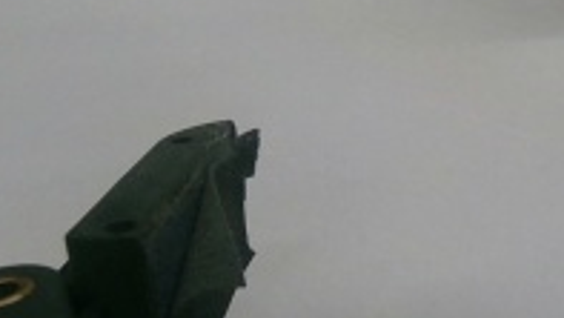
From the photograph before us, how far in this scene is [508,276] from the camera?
0.163 meters

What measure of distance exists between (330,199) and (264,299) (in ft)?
0.126

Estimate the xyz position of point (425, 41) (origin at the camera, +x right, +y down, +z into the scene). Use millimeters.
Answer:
(56, -46, 241)

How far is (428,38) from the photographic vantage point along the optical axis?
243 millimetres

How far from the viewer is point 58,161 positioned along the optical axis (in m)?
0.179

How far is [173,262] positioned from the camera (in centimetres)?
8.4

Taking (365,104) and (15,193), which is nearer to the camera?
(15,193)

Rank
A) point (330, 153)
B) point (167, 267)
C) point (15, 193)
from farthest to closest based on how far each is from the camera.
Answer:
point (330, 153)
point (15, 193)
point (167, 267)

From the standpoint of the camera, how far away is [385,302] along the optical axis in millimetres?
155

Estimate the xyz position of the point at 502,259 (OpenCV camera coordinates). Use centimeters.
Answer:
(6.2, 2.8, 16.7)

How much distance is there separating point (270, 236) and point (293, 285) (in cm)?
1.6

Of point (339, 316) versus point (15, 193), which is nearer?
point (339, 316)

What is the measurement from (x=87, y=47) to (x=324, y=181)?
0.091m

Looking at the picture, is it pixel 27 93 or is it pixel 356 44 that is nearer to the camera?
pixel 27 93

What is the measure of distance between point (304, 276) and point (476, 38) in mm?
140

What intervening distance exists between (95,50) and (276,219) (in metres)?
0.088

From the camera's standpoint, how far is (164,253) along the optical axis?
0.267ft

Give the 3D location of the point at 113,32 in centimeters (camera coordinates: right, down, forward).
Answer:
(-5.4, -4.1, 22.3)

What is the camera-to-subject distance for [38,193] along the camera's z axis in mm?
171

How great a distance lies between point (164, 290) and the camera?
3.21 inches

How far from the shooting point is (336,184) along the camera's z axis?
7.19 inches

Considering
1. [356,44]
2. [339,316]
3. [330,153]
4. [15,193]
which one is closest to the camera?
[339,316]
